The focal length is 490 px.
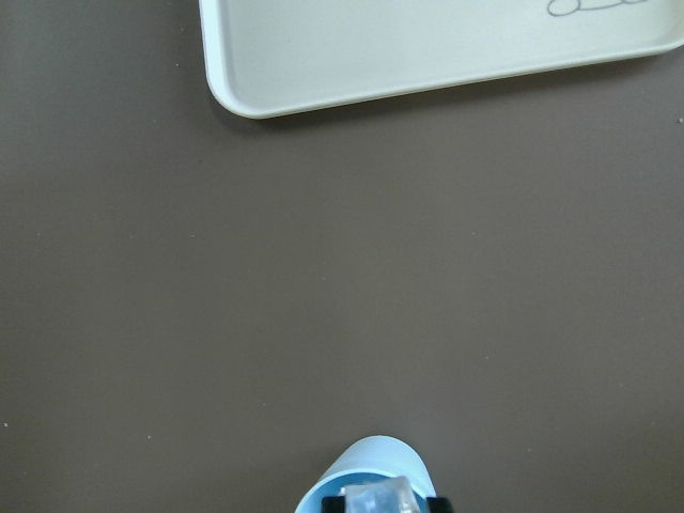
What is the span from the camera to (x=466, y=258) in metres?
0.31

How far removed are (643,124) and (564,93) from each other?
49 mm

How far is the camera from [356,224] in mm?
319

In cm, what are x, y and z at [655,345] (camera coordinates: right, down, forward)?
(18.3, 5.3, 28.8)

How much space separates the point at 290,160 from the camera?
32.7 centimetres

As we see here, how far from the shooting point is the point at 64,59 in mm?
357

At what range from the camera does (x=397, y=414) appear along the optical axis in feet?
1.02

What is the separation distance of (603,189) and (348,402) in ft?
0.67

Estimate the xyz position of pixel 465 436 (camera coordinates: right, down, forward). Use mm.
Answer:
(75, 111, 303)

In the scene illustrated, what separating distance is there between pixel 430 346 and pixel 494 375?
42 mm

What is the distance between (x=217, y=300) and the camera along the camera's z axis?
0.33 meters

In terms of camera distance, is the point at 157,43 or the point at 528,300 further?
the point at 157,43

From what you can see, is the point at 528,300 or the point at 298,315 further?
the point at 298,315

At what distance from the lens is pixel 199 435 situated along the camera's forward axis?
1.081ft

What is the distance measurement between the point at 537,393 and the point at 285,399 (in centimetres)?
15.6

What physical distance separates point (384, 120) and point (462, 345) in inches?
5.95

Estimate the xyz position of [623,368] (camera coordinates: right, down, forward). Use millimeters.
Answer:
(165, 67, 290)

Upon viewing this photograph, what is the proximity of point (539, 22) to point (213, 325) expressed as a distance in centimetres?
28.3

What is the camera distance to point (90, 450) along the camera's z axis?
0.34 m

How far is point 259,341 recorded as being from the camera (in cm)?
32.6

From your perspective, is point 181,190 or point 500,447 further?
point 181,190
